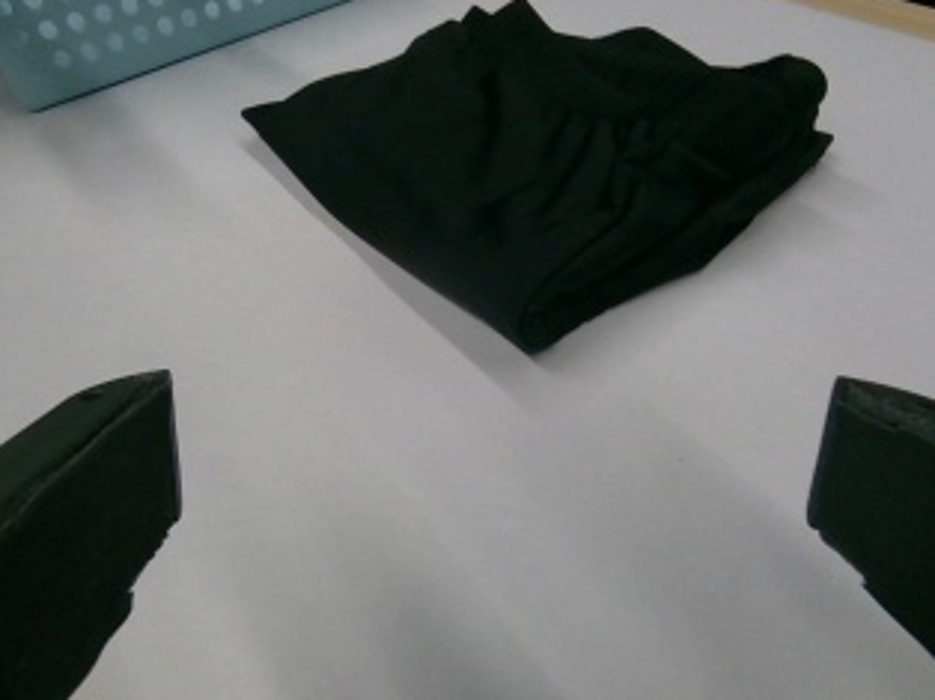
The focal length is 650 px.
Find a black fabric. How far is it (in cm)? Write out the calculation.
Location: (549, 162)
Edge pixels: (369, 240), (786, 57)
Size in pixels = √((786 - 369)² + (240 - 57)²) = 455 px
Actual size ≈ 17.0 cm
Depth = focal length × actual size / size in pixels = 650 × 17.0 / 455 = 24.3 cm
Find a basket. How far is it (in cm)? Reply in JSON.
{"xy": [72, 37], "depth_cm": 34.8}
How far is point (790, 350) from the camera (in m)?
0.207
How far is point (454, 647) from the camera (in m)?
0.155
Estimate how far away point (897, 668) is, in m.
0.144
